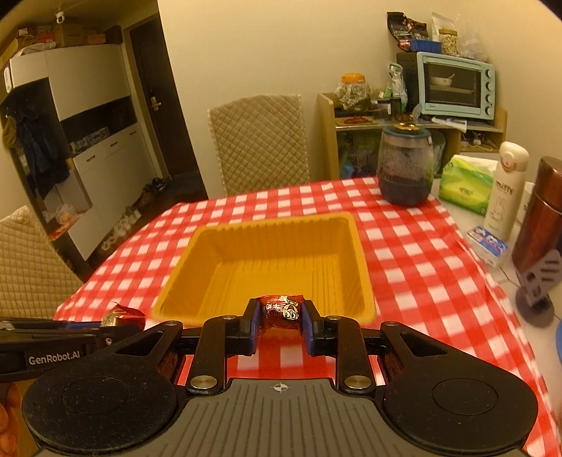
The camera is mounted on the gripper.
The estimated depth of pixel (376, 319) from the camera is 0.32 meters.
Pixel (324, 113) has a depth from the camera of 1.05 meters.
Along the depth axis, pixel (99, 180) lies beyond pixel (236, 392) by 1.93 meters.
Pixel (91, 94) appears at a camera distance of 1.74 meters.
